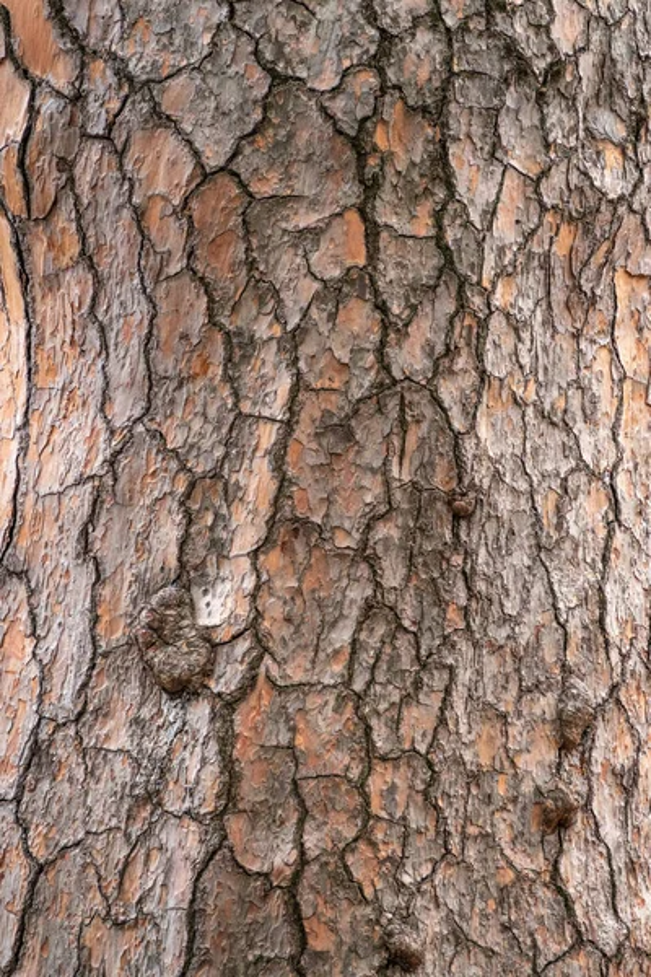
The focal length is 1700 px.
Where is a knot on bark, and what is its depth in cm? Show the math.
Location: (173, 640)
Edges: (161, 590), (184, 687)
Apparent size = √((184 - 161)² + (687 - 590)²) = 100 px
Physical size ≈ 7.0 cm
Depth = focal length · physical size / apparent size = 1700 · 7.0 / 100 = 119.0 cm
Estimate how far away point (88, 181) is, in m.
1.253
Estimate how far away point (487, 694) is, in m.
1.222
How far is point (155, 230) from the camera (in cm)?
123.2
